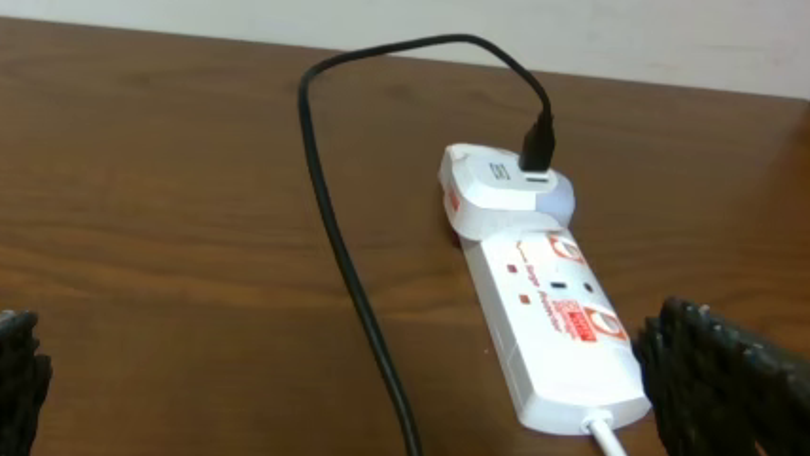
With the camera's rightward direction counted as positive, is the sideways correction the gripper needs to line up with the white adapter negative or positive?
positive
Which direction, right or left, would you tug the socket to get it farther from the middle of the image?
right
Hit the socket from its left side, as seen in the image: would it move toward the picture's middle?
no
